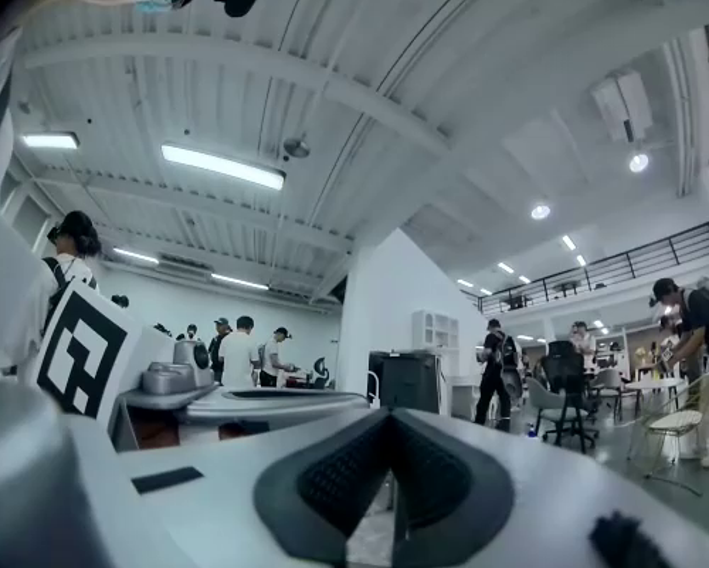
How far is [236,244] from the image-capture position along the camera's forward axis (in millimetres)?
3600

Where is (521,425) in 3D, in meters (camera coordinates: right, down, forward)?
(2.344, 2.053, 2.101)

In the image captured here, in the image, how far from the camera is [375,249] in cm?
271.9

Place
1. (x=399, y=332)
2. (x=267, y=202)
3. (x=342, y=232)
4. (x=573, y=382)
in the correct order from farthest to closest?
(x=399, y=332), (x=342, y=232), (x=267, y=202), (x=573, y=382)

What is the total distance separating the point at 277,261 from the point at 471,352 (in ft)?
14.291

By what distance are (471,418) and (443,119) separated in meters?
4.012

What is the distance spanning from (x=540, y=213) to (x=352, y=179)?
5.398m

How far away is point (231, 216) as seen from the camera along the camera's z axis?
254.8 centimetres

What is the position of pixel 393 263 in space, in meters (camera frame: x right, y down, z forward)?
(0.698, -0.379, 3.824)

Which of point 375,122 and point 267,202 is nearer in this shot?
point 375,122

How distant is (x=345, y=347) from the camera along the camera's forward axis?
7.563ft

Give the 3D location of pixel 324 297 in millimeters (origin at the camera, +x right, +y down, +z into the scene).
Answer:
(-692, 300, 4870)

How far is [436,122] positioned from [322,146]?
96.4 centimetres

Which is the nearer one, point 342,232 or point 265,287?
point 342,232

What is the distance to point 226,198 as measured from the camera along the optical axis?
8.232 ft

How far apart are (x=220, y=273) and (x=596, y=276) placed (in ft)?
29.690

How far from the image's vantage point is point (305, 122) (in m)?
1.551

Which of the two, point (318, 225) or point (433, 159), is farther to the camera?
point (318, 225)

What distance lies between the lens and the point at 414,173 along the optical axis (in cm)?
175.6

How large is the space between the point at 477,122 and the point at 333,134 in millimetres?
1114

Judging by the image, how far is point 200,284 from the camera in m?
4.252

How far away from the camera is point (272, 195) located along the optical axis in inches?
96.01

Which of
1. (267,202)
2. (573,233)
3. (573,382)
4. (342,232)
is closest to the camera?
(573,382)
